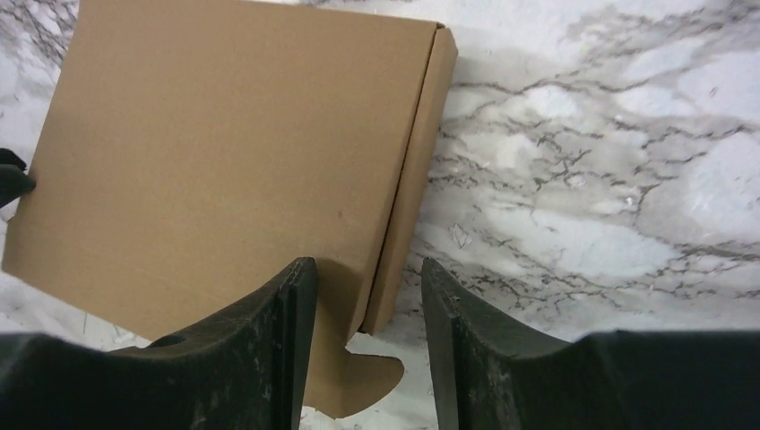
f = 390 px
Which way should the end effector shift to line up with the cardboard at x=233, y=154, left or right? Tell me briefly. Answer: Left, judging by the image.
How far in front of the end effector tip, along its axis, is the cardboard at x=233, y=154? Tell me briefly. Answer: 4.7 cm from the fingertips.
